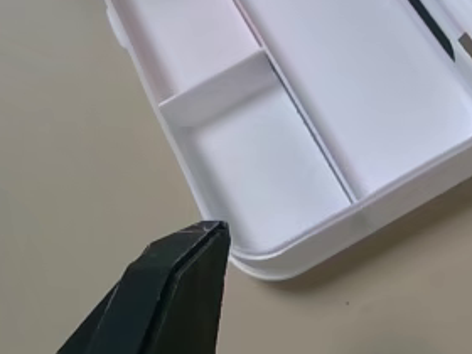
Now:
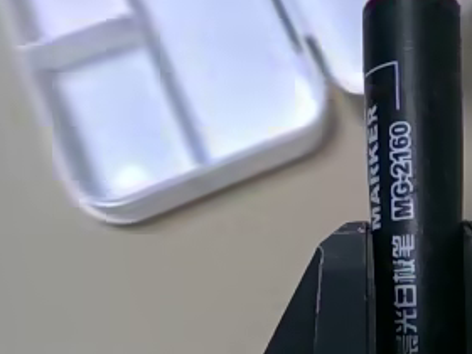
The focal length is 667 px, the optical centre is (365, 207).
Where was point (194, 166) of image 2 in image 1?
[352, 203]
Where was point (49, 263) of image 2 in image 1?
hidden
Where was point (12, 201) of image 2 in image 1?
hidden
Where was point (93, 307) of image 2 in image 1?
out of view
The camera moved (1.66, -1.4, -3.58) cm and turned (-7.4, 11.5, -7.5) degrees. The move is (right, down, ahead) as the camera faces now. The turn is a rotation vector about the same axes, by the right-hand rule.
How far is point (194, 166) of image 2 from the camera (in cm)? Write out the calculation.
Same point in image 1: (352, 203)
Lens distortion: small
Without the rotation = (352, 203) rotated by (7.4, -11.5, 7.5) degrees = (222, 104)
Shift in y = 104 − 166 = -62 px
Pixels from centre = 104 − 207 = -103 px
Depth = (focal length × move down − pixels from centre × move ahead) / shift = (667 × (-1.4) − (-103) × (-3.58)) / (-62) = (-933.8 − 368.74) / (-62) = -1302.54 / (-62) = 21.0 cm
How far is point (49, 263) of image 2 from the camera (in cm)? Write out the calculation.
Same point in image 1: hidden, so can't triangulate
Estimated depth ≈ 20.5 cm
